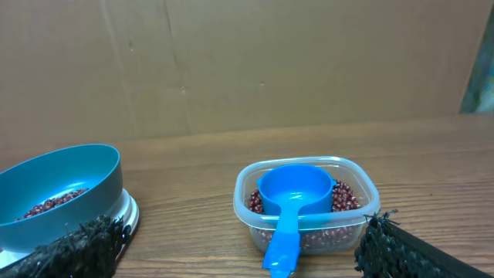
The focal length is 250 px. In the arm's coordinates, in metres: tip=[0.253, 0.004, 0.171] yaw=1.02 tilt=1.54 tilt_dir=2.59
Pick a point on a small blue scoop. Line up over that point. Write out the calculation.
Small blue scoop: at (296, 185)
Spot straight below the gripper: below the image
Gap right in the image ≈ 0.056 m
Gap up in the image ≈ 0.207 m
Image right, in the arm's axes = (cos(yaw), sin(yaw)) = (cos(1.02), sin(1.02)) = (0.523, 0.852)
Image up, in the arm's axes = (-sin(yaw), cos(yaw)) = (-0.852, 0.523)
Move = gap right × image right + gap up × image up = 0.056 × (0.523, 0.852) + 0.207 × (-0.852, 0.523) = (-0.147, 0.156) m
Goal = tip + move = (0.253, 0.004) + (-0.147, 0.156) = (0.106, 0.160) m
Distance to move = √((-0.147)² + 0.156²) = 0.214 m
Lined up before moving (within 0.02 m)? 0.214 ≥ 0.02, so no
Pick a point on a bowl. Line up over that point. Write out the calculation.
Bowl: at (78, 167)
Spot straight below the gripper: below the image
Gap right in the image ≈ -0.274 m
Gap up in the image ≈ 0.258 m
Image right, in the arm's axes = (cos(yaw), sin(yaw)) = (cos(1.02), sin(1.02)) = (0.523, 0.852)
Image up, in the arm's axes = (-sin(yaw), cos(yaw)) = (-0.852, 0.523)
Move = gap right × image right + gap up × image up = -0.274 × (0.523, 0.852) + 0.258 × (-0.852, 0.523) = (-0.363, -0.099) m
Goal = tip + move = (0.253, 0.004) + (-0.363, -0.099) = (-0.110, -0.095) m
Distance to move = √((-0.363)² + (-0.099)²) = 0.376 m
Lined up before moving (within 0.02 m)? 0.376 ≥ 0.02, so no
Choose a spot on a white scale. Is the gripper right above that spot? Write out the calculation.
White scale: at (126, 208)
Spot straight below the gripper: below the image
Gap right in the image ≈ -0.180 m
Gap up in the image ≈ 0.195 m
Image right, in the arm's axes = (cos(yaw), sin(yaw)) = (cos(1.02), sin(1.02)) = (0.523, 0.852)
Image up, in the arm's axes = (-sin(yaw), cos(yaw)) = (-0.852, 0.523)
Move = gap right × image right + gap up × image up = -0.180 × (0.523, 0.852) + 0.195 × (-0.852, 0.523) = (-0.260, -0.051) m
Goal = tip + move = (0.253, 0.004) + (-0.260, -0.051) = (-0.007, -0.047) m
Distance to move = √((-0.260)² + (-0.051)²) = 0.265 m
Lined up (within 0.02 m)? 0.265 ≥ 0.02, so no
